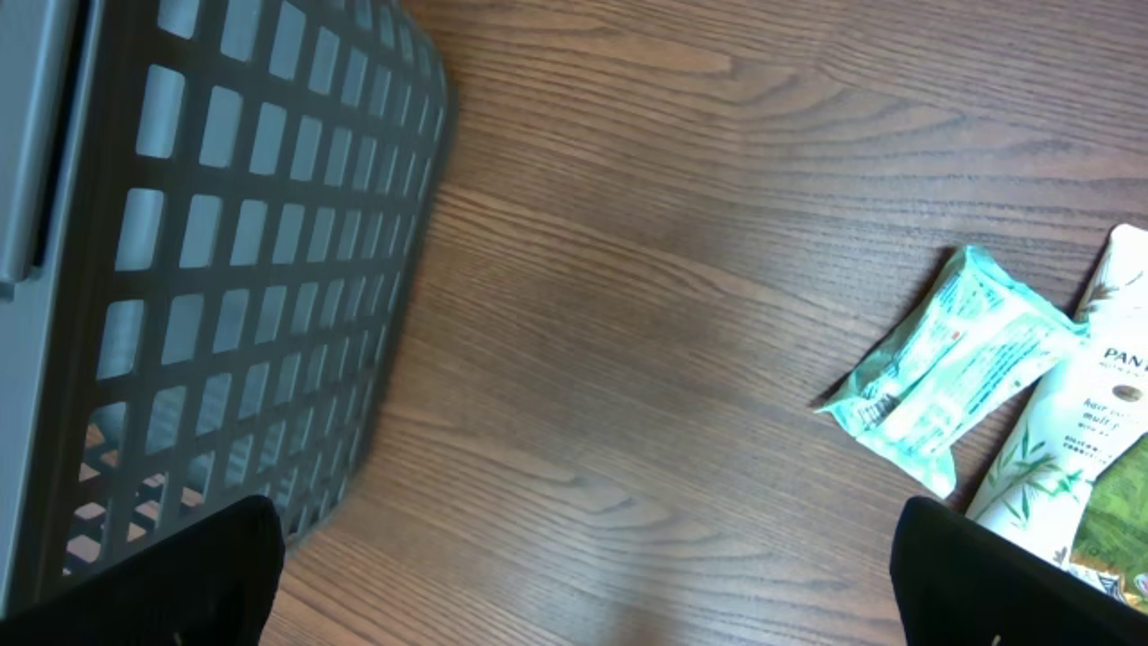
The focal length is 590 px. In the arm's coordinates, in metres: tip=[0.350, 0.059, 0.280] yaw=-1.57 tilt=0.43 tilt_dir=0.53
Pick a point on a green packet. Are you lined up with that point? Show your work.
Green packet: at (1109, 546)
Where the gripper would land: (676, 341)
Offset right in the image ≈ 0.230 m
Offset up in the image ≈ -0.097 m
Image right, in the arm's axes = (cos(yaw), sin(yaw)) = (cos(-1.57), sin(-1.57)) = (0.001, -1.000)
Image up, in the arm's axes = (-sin(yaw), cos(yaw)) = (1.000, 0.001)
Move = offset right × image right + offset up × image up = 0.230 × (0.001, -1.000) + (-0.097) × (1.000, 0.001) = (-0.097, -0.230) m
New position = tip + move = (0.350, 0.059) + (-0.097, -0.230) = (0.253, -0.171) m
Length of the move = √((-0.097)² + (-0.230)²) = 0.250 m
Lined up (within 0.02 m)? 0.250 ≥ 0.02, so no
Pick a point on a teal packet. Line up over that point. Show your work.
Teal packet: at (987, 334)
Where the gripper would land: (676, 341)
Offset right in the image ≈ 0.164 m
Offset up in the image ≈ 0.013 m
Image right, in the arm's axes = (cos(yaw), sin(yaw)) = (cos(-1.57), sin(-1.57)) = (0.001, -1.000)
Image up, in the arm's axes = (-sin(yaw), cos(yaw)) = (1.000, 0.001)
Move = offset right × image right + offset up × image up = 0.164 × (0.001, -1.000) + 0.013 × (1.000, 0.001) = (0.013, -0.164) m
New position = tip + move = (0.350, 0.059) + (0.013, -0.164) = (0.363, -0.105) m
Length of the move = √(0.013² + (-0.164)²) = 0.165 m
Lined up already (within 0.02 m)? 0.165 ≥ 0.02, so no
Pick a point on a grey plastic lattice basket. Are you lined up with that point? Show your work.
Grey plastic lattice basket: at (244, 135)
Where the gripper would land: (676, 341)
Offset right in the image ≈ -0.140 m
Offset up in the image ≈ 0.089 m
Image right, in the arm's axes = (cos(yaw), sin(yaw)) = (cos(-1.57), sin(-1.57)) = (0.001, -1.000)
Image up, in the arm's axes = (-sin(yaw), cos(yaw)) = (1.000, 0.001)
Move = offset right × image right + offset up × image up = -0.140 × (0.001, -1.000) + 0.089 × (1.000, 0.001) = (0.089, 0.140) m
New position = tip + move = (0.350, 0.059) + (0.089, 0.140) = (0.439, 0.199) m
Length of the move = √(0.089² + 0.140²) = 0.166 m
Lined up (within 0.02 m)? 0.166 ≥ 0.02, so no
